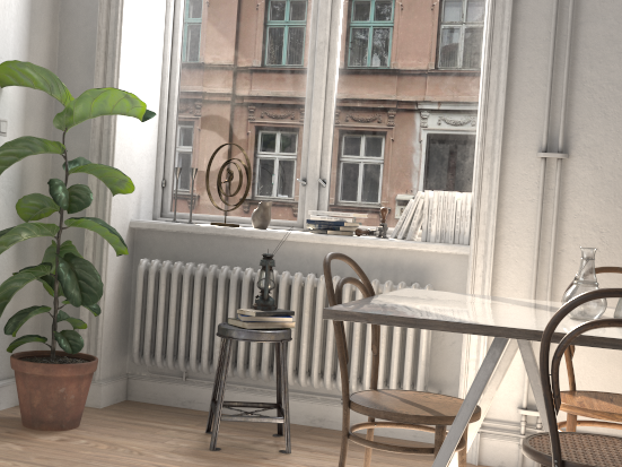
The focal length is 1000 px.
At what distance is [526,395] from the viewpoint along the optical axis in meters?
4.30

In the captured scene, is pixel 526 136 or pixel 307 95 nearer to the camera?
pixel 526 136

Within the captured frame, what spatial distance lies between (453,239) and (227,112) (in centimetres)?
143

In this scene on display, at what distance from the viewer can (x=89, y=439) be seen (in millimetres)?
4313

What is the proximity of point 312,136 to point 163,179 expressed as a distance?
88 cm

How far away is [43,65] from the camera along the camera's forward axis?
16.2ft

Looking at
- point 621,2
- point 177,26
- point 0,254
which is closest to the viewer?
point 621,2

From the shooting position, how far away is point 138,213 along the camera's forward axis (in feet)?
17.2

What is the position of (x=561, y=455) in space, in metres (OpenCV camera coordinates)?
(0.65, 0.58, 2.63)

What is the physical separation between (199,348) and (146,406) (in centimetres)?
44

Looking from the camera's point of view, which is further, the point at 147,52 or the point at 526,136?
the point at 147,52

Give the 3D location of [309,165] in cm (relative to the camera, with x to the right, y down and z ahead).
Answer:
(-1, -35, 512)

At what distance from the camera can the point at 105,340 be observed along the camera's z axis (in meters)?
4.99

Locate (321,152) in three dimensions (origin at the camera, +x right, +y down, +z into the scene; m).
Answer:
(0.05, -0.42, 5.12)

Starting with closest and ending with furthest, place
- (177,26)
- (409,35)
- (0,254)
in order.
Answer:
(0,254) < (409,35) < (177,26)

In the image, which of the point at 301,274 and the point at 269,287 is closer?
the point at 269,287

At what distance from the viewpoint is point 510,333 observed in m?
2.70

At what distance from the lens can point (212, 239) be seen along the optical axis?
16.7ft

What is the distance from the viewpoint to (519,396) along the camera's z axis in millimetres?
4352

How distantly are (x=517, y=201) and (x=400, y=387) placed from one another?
3.35 ft

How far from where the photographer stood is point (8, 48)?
4.65 metres

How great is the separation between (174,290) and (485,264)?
1554 mm

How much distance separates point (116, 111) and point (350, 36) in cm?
133
